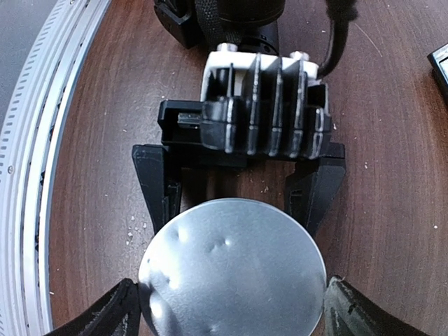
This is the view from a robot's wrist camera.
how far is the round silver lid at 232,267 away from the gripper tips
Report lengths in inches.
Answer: 0.5 inches
